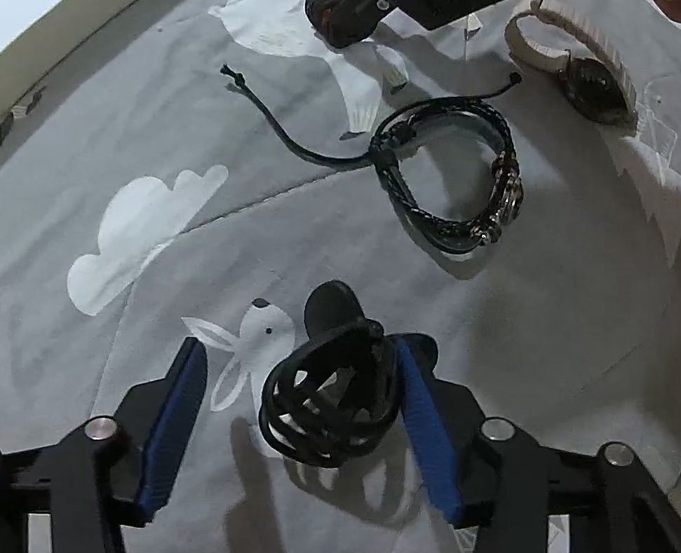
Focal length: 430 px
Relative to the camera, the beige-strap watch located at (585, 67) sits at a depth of 19 cm.
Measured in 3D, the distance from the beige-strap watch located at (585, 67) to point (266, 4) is 18 cm.
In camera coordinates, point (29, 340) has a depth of 14 cm.
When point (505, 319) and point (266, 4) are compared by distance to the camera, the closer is point (505, 319).
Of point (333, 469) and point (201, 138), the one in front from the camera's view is point (333, 469).
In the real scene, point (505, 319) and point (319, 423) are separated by 9 cm, point to point.
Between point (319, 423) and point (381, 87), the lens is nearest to point (319, 423).
